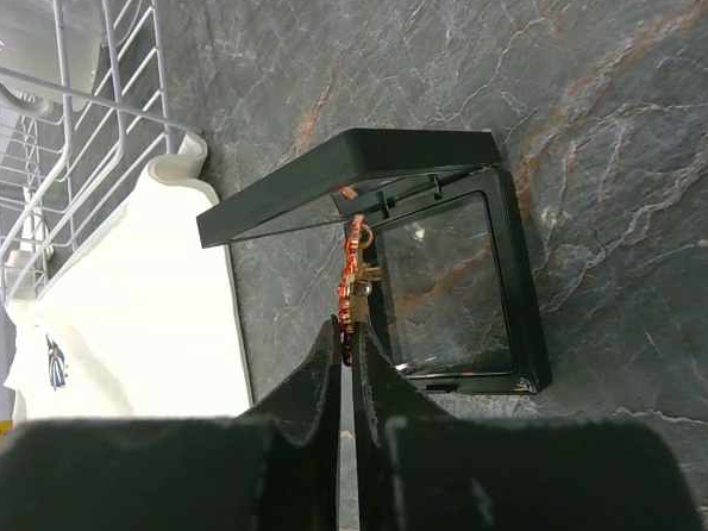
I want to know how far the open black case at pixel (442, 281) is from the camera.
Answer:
Approx. 0.164 m
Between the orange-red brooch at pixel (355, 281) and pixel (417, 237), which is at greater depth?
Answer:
Pixel (417, 237)
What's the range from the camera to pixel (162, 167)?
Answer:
Approx. 0.259 m
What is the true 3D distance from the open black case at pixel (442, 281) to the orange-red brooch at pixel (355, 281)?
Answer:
Approx. 0.038 m
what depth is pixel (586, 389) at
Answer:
Approx. 0.132 m
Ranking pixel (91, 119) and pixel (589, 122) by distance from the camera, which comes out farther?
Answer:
Pixel (91, 119)
